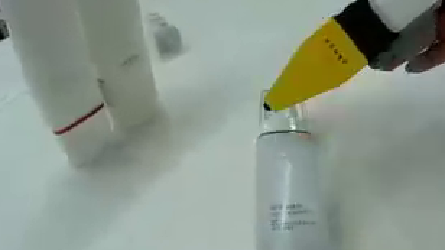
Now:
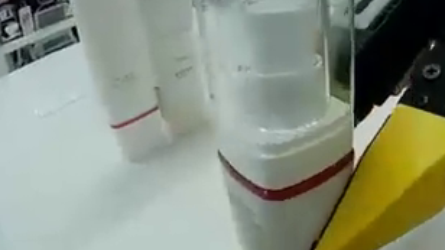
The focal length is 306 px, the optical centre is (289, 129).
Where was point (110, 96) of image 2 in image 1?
[48, 97]
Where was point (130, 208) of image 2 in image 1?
[85, 228]
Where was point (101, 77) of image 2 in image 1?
[37, 77]
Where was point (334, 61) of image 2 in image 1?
moved
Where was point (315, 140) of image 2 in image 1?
moved
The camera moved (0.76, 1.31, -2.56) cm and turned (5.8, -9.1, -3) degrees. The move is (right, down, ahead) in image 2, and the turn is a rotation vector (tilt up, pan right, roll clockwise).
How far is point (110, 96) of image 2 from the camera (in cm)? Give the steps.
In image 1: (48, 97)
Lens distortion: too large to triangulate
Depth ≈ 19.0 cm
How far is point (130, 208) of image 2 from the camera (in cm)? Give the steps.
In image 1: (85, 228)
Lens distortion: too large to triangulate
Depth ≈ 17.1 cm
